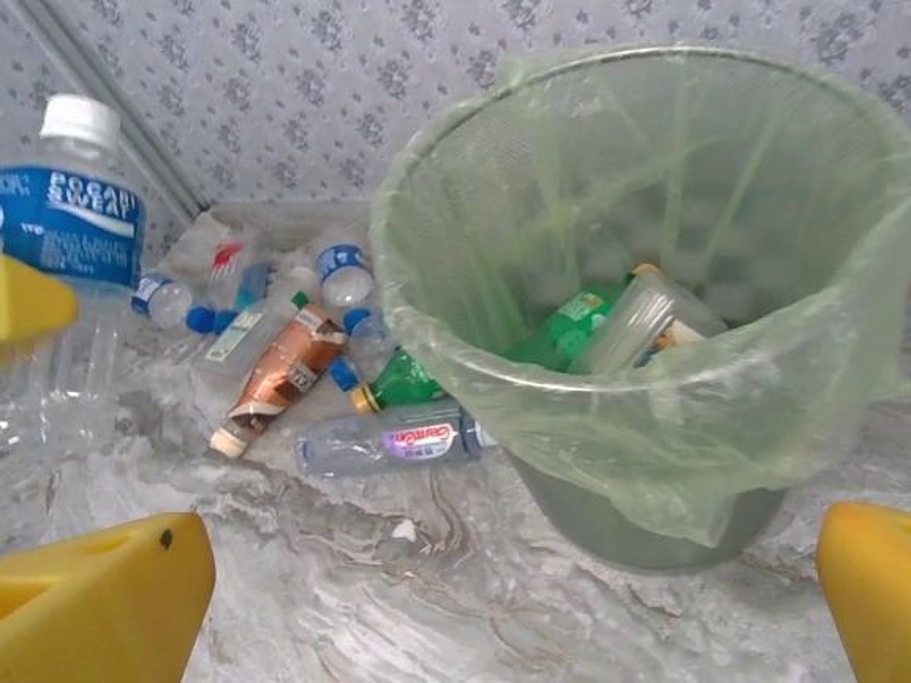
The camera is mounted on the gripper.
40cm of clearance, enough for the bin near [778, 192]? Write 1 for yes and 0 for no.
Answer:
1
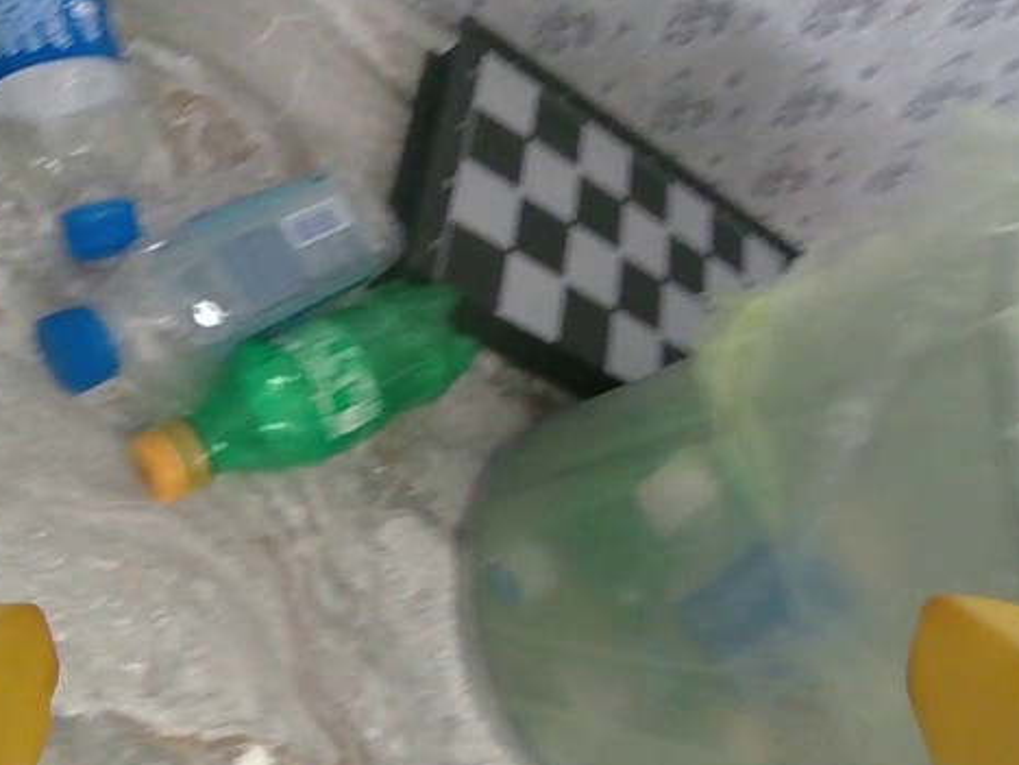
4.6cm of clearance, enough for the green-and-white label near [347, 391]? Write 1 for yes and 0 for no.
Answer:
1
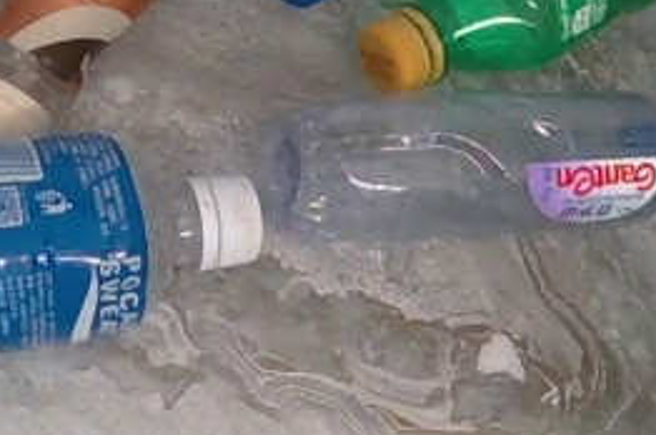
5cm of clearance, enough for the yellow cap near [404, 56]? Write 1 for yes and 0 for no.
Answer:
1
